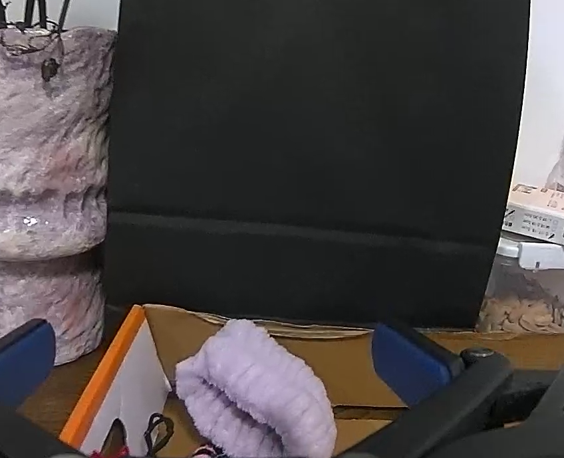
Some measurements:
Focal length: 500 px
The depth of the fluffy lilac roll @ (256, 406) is 24 cm.
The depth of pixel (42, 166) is 27 cm.
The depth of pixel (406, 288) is 31 cm.
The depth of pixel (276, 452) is 24 cm.
